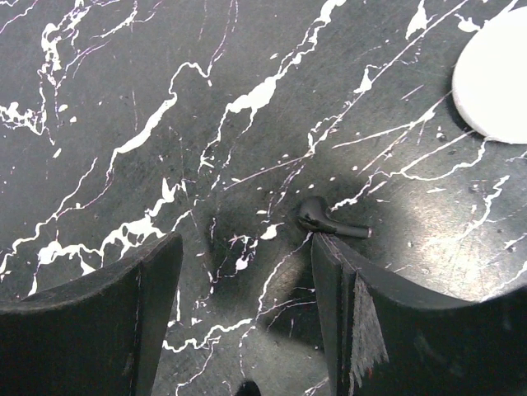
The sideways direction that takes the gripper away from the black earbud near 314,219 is left.
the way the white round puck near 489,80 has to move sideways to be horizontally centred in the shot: left.
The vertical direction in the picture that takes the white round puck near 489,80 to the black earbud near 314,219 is down.
